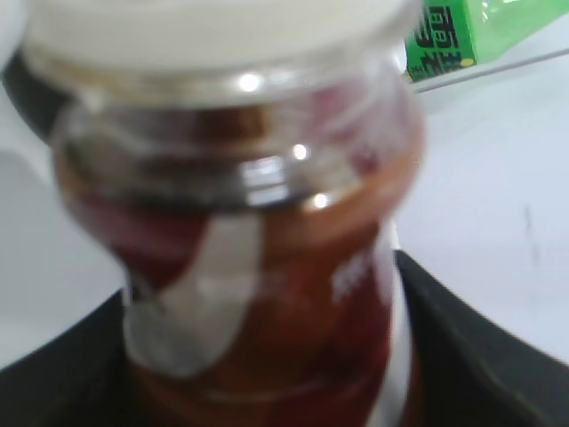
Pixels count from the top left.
range to pixel <546, 33> (centimetres):
34.2
pixel <428, 82> distance from viewpoint (centimetres):
37.5
range offset pixel <439, 62> behind pixel <426, 369> (centimetres):
19.7
